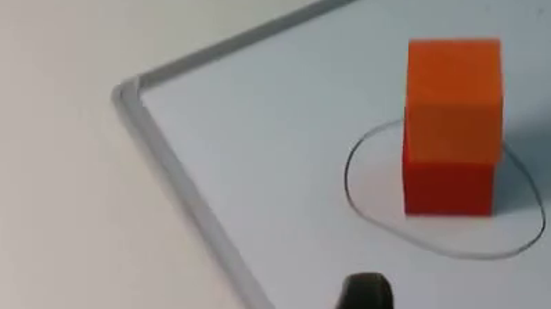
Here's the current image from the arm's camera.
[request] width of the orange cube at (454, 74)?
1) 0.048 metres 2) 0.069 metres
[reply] 1)
